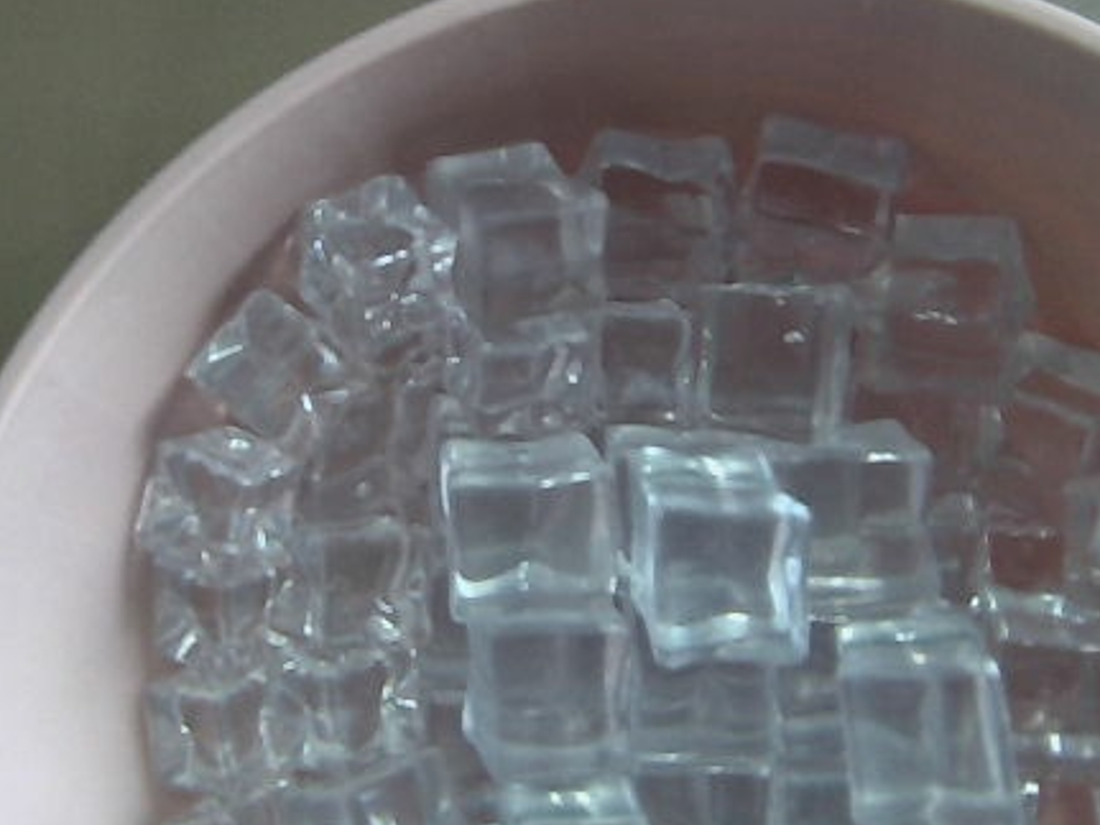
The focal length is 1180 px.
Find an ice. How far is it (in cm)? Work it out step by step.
Location: (777, 343)
Opposite edges: (701, 359), (849, 363)
Span in the image = sqrt((849 - 701)^2 + (363 - 359)^2) = 148 px
Actual span: about 2.4 cm
Depth = focal length * actual span / span in the image = 1180 * 2.4 / 148 = 19.1 cm
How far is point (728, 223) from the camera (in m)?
0.189
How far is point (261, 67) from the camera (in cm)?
23.9
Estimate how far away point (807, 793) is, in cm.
17.9
